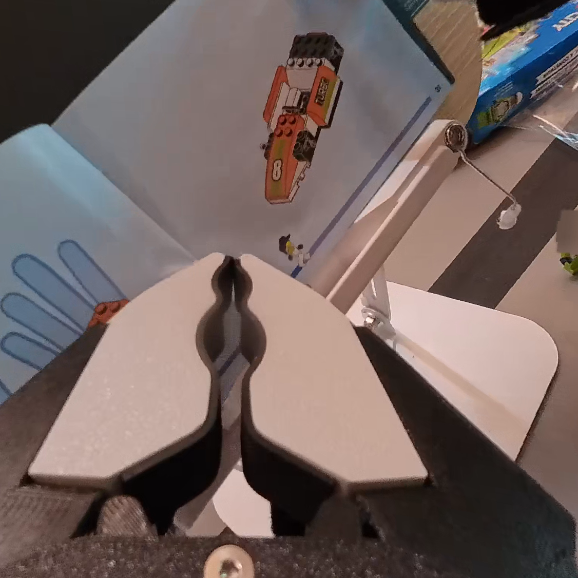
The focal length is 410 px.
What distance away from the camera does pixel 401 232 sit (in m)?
0.169

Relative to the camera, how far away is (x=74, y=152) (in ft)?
0.383

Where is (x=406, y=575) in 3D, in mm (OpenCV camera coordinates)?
(13, 34, 51)

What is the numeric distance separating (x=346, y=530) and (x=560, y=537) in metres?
0.030

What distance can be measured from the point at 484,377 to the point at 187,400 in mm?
263

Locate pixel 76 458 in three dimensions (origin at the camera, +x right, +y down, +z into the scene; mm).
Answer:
(-34, 27, 62)

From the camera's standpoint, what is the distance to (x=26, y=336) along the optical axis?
0.362 feet

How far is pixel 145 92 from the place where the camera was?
0.125 metres

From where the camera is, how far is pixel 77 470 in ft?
0.197

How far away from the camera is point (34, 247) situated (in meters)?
0.109

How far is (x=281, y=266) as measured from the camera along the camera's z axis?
0.153 metres

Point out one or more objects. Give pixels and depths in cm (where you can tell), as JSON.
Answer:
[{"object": "open instruction booklet", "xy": [197, 126], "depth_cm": 13.5}, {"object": "blue set box", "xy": [543, 62], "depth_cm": 38.7}, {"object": "white stand", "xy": [480, 371], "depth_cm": 29.3}, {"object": "green minifigure", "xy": [577, 264]}]

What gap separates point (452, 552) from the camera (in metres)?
0.059

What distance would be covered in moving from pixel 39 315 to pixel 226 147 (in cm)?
8.1
